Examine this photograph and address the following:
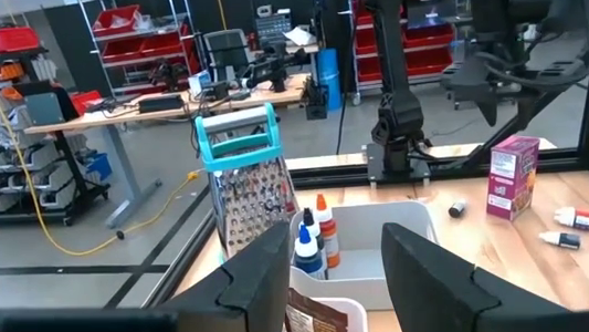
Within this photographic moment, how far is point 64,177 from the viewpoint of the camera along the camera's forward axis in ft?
9.32

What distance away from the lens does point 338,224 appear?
21.64 inches

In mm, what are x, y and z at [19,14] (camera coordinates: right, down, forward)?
(-3332, -1824, 4470)

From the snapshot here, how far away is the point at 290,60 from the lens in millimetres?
2382

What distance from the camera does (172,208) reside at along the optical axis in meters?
2.82

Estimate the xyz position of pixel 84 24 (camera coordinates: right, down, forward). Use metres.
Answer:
(-2.671, -1.791, 4.668)

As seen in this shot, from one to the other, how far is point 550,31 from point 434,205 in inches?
13.35

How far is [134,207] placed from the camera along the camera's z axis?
2887 mm

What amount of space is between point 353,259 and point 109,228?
2573 mm

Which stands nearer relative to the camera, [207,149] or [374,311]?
[374,311]

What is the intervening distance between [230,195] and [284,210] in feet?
0.28

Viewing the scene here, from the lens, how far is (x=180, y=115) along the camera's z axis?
2.22m

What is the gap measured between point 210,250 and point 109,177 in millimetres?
3223

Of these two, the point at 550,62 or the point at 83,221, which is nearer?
the point at 550,62

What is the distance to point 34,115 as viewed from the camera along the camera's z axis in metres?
2.42

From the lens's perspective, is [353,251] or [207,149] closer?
[207,149]

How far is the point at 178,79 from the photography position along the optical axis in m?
2.87
